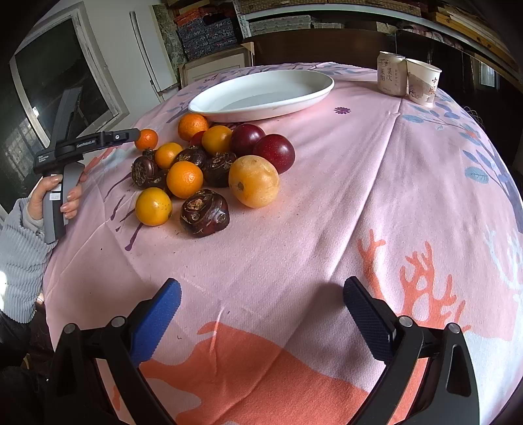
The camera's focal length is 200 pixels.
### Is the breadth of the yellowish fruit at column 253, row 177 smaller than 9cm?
Yep.

